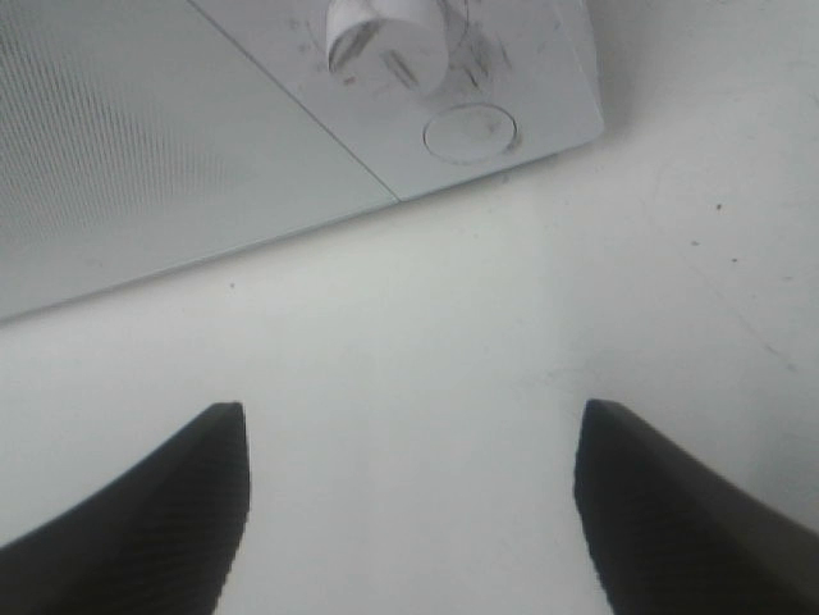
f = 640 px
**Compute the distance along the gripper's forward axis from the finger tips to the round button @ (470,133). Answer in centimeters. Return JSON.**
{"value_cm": 14.9}

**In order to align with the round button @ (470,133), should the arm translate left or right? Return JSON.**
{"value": "right"}

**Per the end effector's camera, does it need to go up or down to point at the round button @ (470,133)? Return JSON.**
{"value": "up"}

